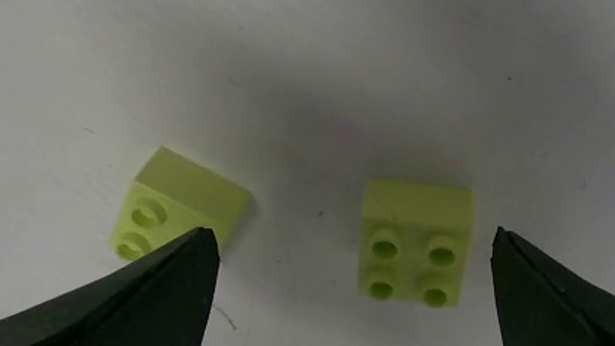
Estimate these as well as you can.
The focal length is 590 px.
1. Am I right that the lego at <415, 225> is wider than 20 mm? Write 1 for yes and 0 for no.
1
2. i need the depth for the lego at <415, 225>
Report lengths in mm. Roughly is fine. Reply in plain English.
The depth is 165 mm.
